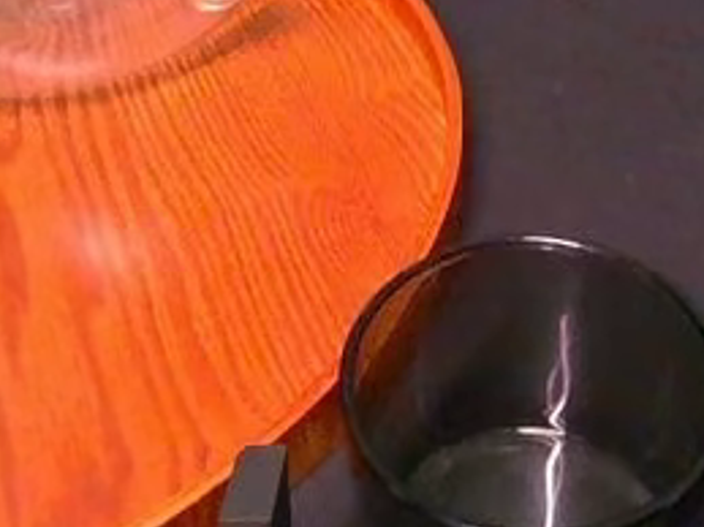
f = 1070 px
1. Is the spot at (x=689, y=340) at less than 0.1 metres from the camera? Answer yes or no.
No
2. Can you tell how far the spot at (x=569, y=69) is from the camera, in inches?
13.3 inches
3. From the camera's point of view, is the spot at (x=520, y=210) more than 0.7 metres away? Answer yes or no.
No
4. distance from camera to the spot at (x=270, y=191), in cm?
30.0 centimetres
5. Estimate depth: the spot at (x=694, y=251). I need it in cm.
27.4 centimetres
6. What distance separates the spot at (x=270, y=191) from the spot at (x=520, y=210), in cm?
6.9 centimetres
